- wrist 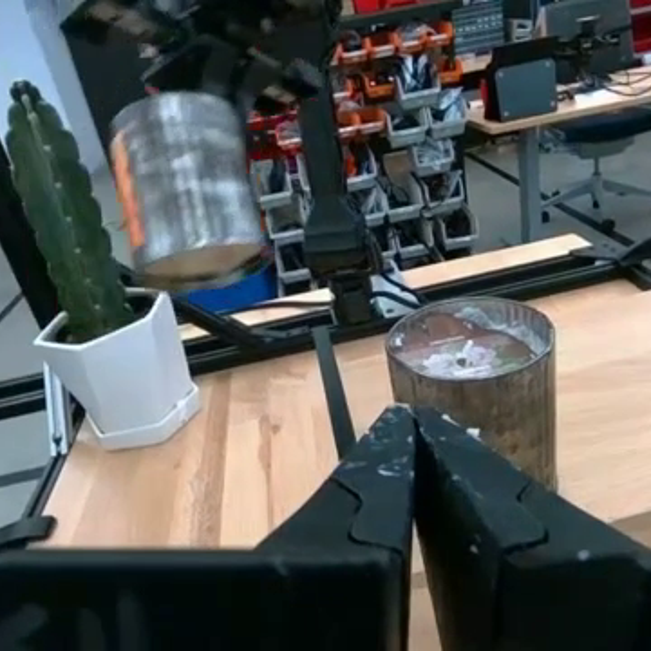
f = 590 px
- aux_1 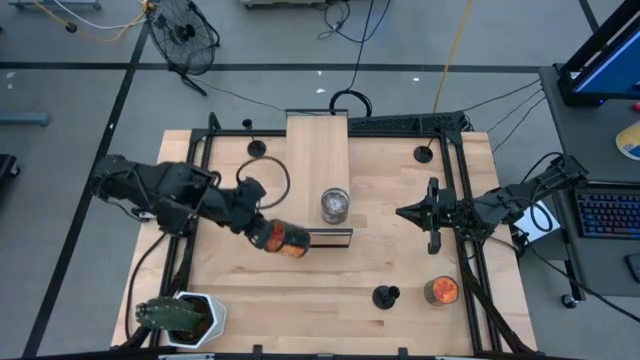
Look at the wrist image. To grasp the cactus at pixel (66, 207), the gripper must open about 0.066 m.
